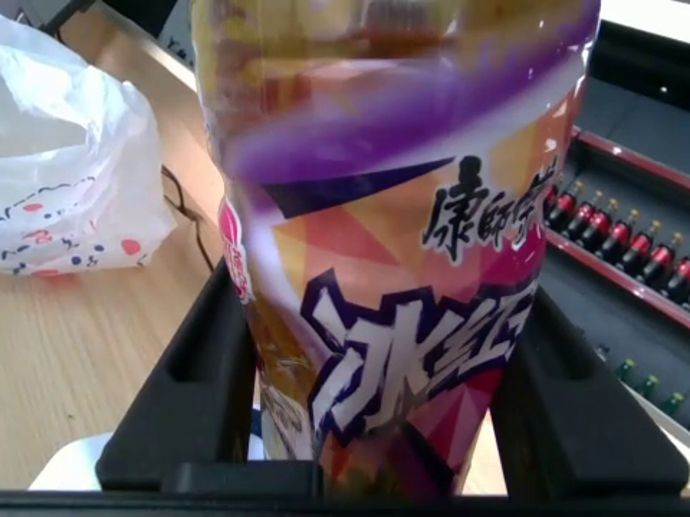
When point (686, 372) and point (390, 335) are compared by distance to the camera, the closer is point (390, 335).
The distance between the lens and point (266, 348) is 3.2 inches.
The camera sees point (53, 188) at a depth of 11.5 inches.
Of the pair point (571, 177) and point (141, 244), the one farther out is point (571, 177).
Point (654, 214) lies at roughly 64.0 inches from the camera.
